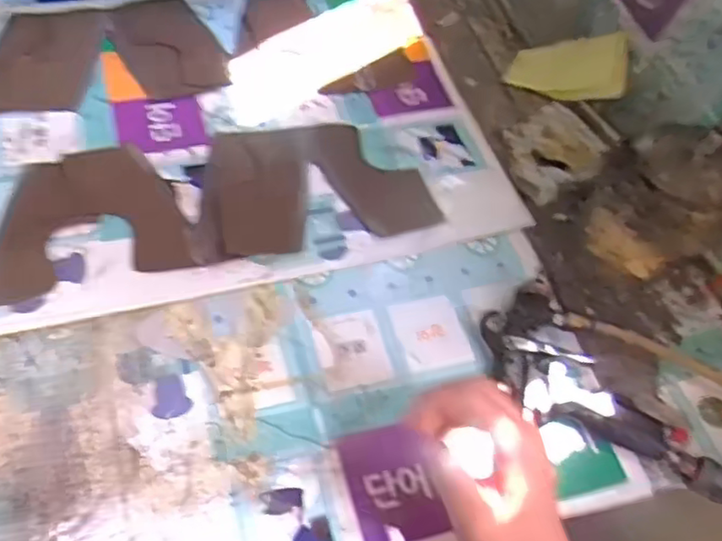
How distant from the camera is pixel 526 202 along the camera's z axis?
628 millimetres

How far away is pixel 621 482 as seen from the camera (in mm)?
495

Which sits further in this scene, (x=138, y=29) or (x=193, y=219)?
(x=138, y=29)

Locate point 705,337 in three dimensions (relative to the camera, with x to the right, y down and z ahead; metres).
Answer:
(0.283, 0.056, 0.557)

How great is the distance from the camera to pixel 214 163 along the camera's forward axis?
58.2cm

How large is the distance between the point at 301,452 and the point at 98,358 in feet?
0.568

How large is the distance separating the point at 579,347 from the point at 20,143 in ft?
1.711

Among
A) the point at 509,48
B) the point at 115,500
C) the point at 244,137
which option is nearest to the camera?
the point at 115,500

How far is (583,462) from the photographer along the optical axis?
0.505 m

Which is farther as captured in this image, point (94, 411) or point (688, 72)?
point (688, 72)

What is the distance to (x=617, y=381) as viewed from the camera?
1.724 feet

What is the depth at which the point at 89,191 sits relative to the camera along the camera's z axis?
543mm

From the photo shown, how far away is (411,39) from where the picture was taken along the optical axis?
702 millimetres

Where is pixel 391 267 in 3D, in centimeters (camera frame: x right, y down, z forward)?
(2.5, -0.3, 56.8)

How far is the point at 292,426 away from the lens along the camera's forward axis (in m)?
0.474

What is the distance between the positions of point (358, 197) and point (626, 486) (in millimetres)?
322

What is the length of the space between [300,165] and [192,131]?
0.111m

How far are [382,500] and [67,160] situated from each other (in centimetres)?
40.0

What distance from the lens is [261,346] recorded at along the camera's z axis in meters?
0.504

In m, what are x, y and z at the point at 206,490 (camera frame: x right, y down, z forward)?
(-0.111, 0.158, 0.438)

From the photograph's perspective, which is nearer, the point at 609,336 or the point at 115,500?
the point at 115,500

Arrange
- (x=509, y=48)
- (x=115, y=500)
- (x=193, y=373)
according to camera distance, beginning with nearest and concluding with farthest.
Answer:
(x=115, y=500), (x=193, y=373), (x=509, y=48)

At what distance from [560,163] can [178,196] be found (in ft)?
1.213
